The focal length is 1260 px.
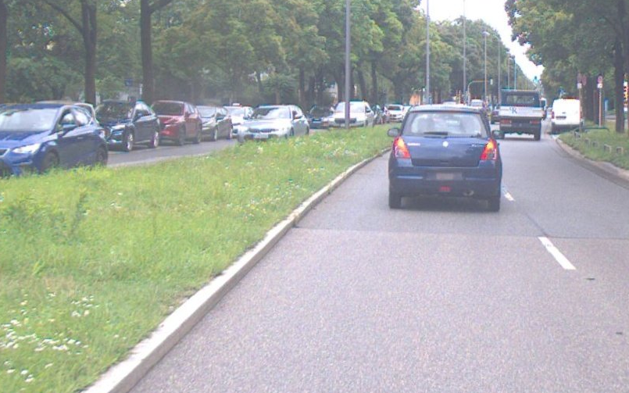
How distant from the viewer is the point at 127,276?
1021 cm

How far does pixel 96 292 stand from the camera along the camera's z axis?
9342mm

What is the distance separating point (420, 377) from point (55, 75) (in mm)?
59817

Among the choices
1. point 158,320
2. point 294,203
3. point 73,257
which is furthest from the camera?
point 294,203

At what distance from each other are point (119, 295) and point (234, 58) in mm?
61464

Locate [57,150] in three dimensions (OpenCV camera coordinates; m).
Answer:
(-4.59, -0.81, 23.36)

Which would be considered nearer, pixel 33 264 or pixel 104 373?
pixel 104 373

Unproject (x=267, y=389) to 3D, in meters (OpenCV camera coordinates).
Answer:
(-0.25, 1.00, 7.03)

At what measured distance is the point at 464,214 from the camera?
18.0m

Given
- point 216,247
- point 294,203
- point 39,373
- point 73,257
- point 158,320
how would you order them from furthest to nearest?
point 294,203 > point 216,247 > point 73,257 > point 158,320 > point 39,373

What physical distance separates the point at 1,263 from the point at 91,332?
324 cm

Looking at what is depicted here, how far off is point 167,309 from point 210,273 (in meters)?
1.53

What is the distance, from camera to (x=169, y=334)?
8209 millimetres

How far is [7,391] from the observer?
224 inches

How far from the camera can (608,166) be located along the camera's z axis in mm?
31326

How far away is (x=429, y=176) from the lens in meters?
17.6

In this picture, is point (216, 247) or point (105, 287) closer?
point (105, 287)

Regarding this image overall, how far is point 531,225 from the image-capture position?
17053 mm

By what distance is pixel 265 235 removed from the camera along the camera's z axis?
13607 millimetres

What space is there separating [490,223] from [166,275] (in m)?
7.97

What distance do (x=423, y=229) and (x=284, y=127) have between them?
1065 inches

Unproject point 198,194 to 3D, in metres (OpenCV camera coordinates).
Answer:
(-1.56, -0.03, 17.50)

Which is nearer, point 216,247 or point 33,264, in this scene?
point 33,264
